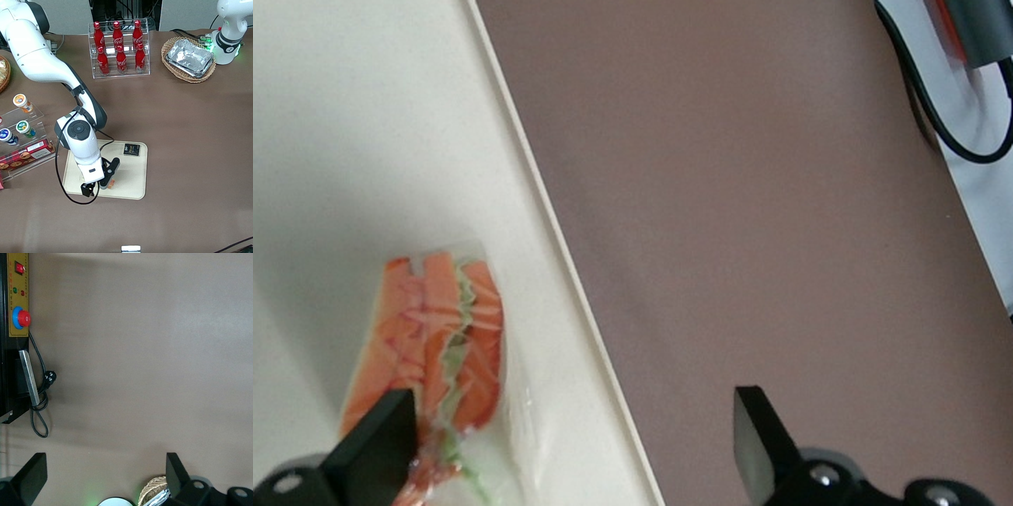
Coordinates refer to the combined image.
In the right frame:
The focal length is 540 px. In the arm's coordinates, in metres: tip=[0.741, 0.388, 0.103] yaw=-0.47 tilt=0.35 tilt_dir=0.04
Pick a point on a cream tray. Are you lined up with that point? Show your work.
Cream tray: pixel (301, 150)
Where the gripper would land: (527, 331)
Offset right in the picture: about -0.095 m
Offset up in the picture: about 0.083 m
Picture right, in the arm's axes = (cos(yaw), sin(yaw)) = (cos(-0.47), sin(-0.47)) = (0.892, -0.453)
Picture up, in the arm's axes = (-sin(yaw), cos(yaw)) = (0.453, 0.892)
Move = offset right * picture right + offset up * picture up = -0.095 * (0.892, -0.453) + 0.083 * (0.453, 0.892) = (-0.047, 0.117) m
Goal = tip + move = (0.741, 0.388) + (-0.047, 0.117) = (0.694, 0.505) m
Length of the move = sqrt((-0.047)^2 + 0.117^2) = 0.126 m
Lined up (within 0.02 m)? 0.126 >= 0.02, so no
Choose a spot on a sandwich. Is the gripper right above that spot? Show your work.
Sandwich: pixel (441, 354)
Where the gripper would land: (527, 331)
Offset right in the picture: about -0.038 m
Offset up in the picture: about 0.006 m, after correcting for the viewing angle (in raw pixels, the point is below the landing spot)
Picture right, in the arm's axes = (cos(yaw), sin(yaw)) = (cos(-0.47), sin(-0.47)) = (0.892, -0.453)
Picture up, in the arm's axes = (-sin(yaw), cos(yaw)) = (0.453, 0.892)
Move = offset right * picture right + offset up * picture up = -0.038 * (0.892, -0.453) + 0.006 * (0.453, 0.892) = (-0.031, 0.023) m
Goal = tip + move = (0.741, 0.388) + (-0.031, 0.023) = (0.710, 0.411) m
Length of the move = sqrt((-0.031)^2 + 0.023^2) = 0.039 m
Lined up (within 0.02 m)? 0.039 >= 0.02, so no
